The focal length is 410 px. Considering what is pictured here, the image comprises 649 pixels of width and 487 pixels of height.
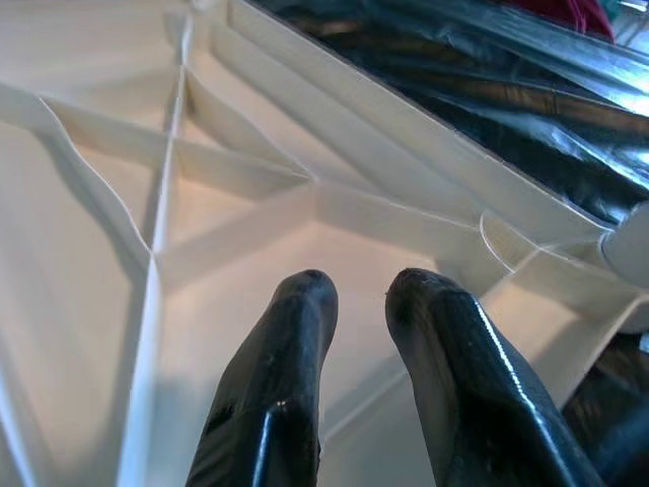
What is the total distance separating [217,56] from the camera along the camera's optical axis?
0.986ft

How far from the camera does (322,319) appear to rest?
0.263 feet

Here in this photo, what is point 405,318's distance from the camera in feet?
0.293

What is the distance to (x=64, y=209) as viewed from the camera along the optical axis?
0.182 m

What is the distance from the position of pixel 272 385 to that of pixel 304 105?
0.238m

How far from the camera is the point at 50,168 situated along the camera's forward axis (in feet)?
0.636

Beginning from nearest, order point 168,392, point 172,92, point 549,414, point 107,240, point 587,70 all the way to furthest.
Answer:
point 549,414 < point 168,392 < point 107,240 < point 172,92 < point 587,70

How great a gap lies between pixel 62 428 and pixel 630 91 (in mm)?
515

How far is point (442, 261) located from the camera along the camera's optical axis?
190mm

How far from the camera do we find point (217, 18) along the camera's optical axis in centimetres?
30.0

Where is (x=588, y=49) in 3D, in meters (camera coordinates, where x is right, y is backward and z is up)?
(0.304, -0.482, 0.230)

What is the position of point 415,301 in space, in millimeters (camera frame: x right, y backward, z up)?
(17, -84, -12)

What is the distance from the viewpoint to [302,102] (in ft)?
0.890

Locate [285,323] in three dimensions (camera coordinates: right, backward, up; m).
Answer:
(-0.008, -0.073, -0.014)

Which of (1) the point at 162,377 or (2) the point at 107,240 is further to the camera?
(2) the point at 107,240

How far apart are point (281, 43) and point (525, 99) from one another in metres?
0.213

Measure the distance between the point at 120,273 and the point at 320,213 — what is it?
0.092 m

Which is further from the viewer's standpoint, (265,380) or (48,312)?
(48,312)

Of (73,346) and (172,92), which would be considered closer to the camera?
(73,346)

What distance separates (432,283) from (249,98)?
0.231 m

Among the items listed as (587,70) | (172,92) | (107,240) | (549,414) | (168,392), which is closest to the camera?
(549,414)

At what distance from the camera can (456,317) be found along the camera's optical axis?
0.229 ft

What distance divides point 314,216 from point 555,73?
1.131ft
